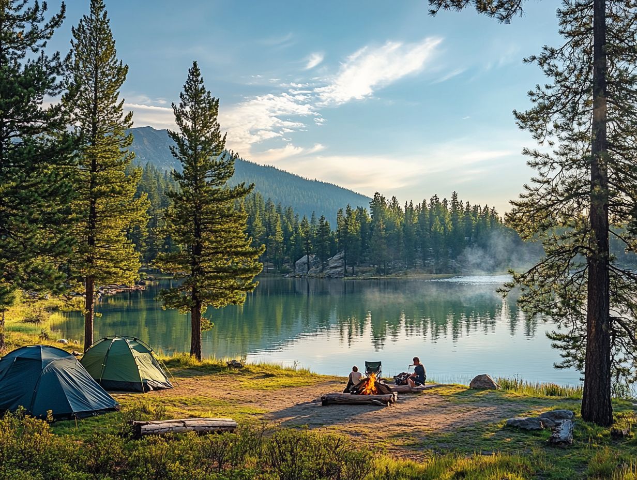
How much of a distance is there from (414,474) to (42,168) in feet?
47.8

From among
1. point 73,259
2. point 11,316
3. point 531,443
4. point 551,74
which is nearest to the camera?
point 531,443

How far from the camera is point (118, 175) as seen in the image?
24.0 metres

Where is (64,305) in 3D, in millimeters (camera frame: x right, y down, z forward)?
(-12450, 3230, 23578)

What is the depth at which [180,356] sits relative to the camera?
23.7 meters

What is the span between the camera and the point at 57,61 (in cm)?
1592

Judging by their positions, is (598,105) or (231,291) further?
(231,291)

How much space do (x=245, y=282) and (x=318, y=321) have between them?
23.2 metres

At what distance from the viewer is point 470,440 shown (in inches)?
456

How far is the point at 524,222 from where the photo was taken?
1416 centimetres

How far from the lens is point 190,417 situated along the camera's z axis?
12.1 m

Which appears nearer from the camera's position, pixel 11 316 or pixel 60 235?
pixel 60 235

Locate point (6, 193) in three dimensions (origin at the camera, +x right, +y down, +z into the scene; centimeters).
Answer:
(-974, -146, 1502)

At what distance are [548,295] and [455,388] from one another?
23.1ft

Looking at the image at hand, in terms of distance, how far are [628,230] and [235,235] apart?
1722 centimetres

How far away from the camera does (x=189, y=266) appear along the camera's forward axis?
78.0 feet

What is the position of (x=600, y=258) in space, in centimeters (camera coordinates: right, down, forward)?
(758, 51, 1295)

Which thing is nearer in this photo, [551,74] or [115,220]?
[551,74]

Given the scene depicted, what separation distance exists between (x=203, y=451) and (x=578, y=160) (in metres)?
11.9

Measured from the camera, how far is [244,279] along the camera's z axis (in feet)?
79.0

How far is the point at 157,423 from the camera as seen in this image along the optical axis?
1002cm

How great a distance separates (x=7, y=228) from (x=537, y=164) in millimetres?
16617

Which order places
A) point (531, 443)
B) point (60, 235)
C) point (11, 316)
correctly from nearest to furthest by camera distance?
point (531, 443)
point (60, 235)
point (11, 316)
